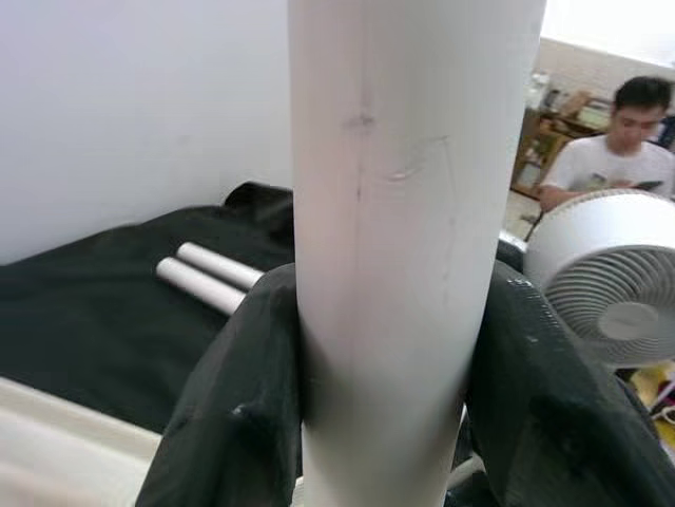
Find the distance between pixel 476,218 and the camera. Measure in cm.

Around 6.1 centimeters.

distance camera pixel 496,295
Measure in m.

That's 0.073 meters.

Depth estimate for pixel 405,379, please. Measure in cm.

About 6.7 centimeters from the camera.

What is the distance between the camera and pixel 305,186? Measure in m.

Depth: 0.064 meters.

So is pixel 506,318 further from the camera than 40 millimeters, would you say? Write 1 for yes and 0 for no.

1

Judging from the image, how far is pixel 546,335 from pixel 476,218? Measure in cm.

approx 2.1 centimeters

